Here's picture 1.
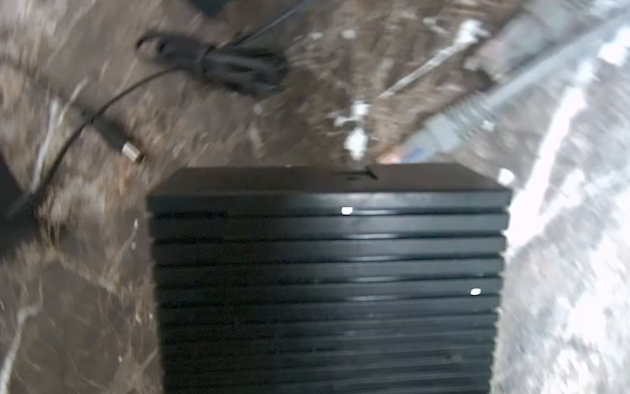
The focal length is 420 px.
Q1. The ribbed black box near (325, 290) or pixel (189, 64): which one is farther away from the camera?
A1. Pixel (189, 64).

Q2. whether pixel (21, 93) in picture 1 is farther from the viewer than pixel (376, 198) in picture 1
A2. Yes.

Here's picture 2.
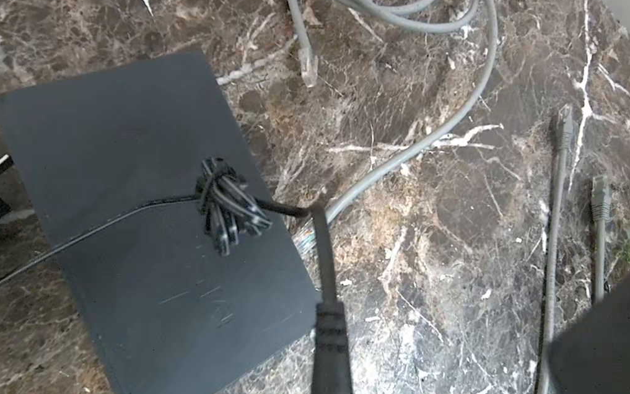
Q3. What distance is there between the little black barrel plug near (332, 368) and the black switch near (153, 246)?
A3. Roughly 5.7 inches.

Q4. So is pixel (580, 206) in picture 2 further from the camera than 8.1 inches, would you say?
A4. Yes.

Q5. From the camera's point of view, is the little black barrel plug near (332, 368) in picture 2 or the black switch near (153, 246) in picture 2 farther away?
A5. The black switch.

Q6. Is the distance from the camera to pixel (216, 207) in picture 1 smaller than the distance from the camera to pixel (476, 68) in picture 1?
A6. Yes.

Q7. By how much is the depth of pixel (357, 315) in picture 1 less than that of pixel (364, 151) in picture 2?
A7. 8.5 inches.

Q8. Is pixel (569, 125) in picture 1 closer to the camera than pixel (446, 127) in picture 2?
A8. Yes.

